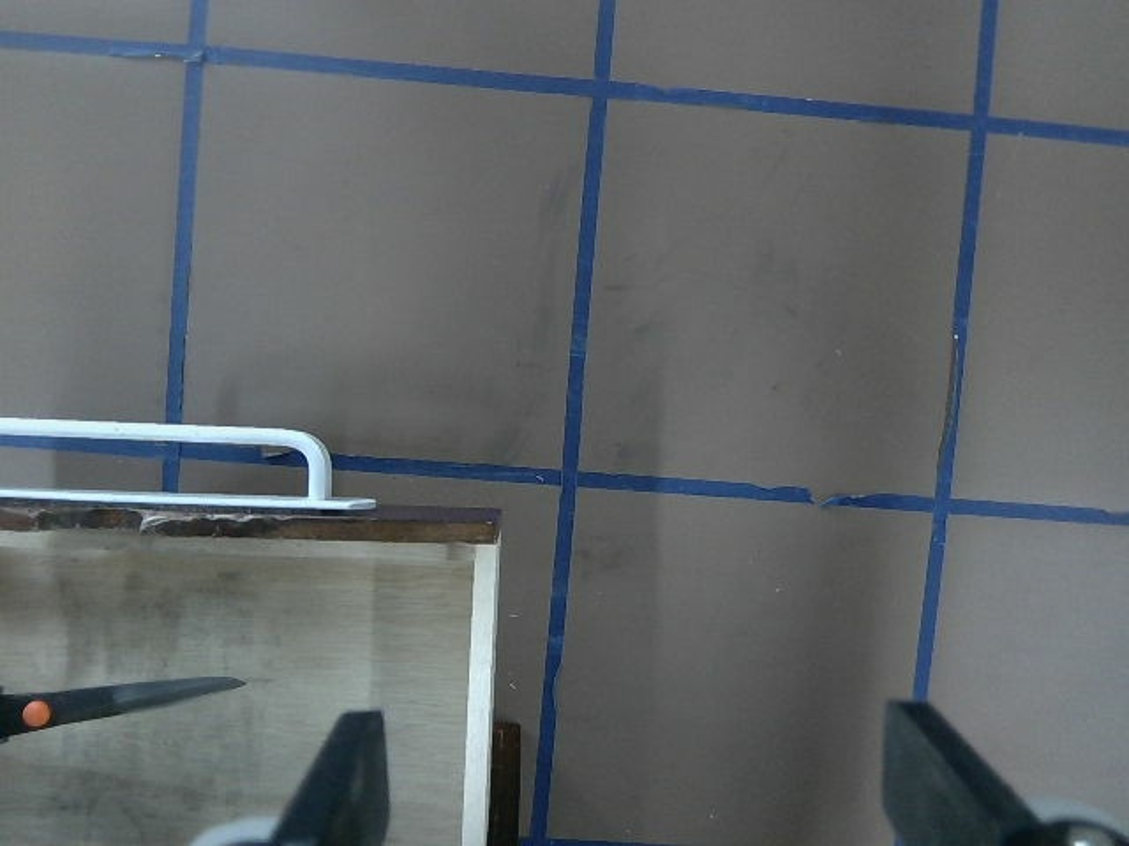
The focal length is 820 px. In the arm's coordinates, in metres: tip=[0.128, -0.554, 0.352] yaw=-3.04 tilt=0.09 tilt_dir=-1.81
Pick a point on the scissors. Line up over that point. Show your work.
Scissors: pixel (25, 712)
Where the gripper would land: (574, 510)
Error right in the image ~ -0.216 m
Error up in the image ~ -0.048 m
Image right, in the arm's axes = (cos(yaw), sin(yaw)) = (cos(-3.04), sin(-3.04)) = (-0.995, -0.101)
Image up, in the arm's axes = (-sin(yaw), cos(yaw)) = (0.101, -0.995)
Move = error right * image right + error up * image up = -0.216 * (-0.995, -0.101) + (-0.048) * (0.101, -0.995) = (0.210, 0.070) m
Goal = tip + move = (0.128, -0.554) + (0.210, 0.070) = (0.338, -0.484) m
Length of the move = sqrt(0.210**2 + 0.070**2) = 0.221 m
Lined up already (within 0.02 m)? 0.221 >= 0.02, so no
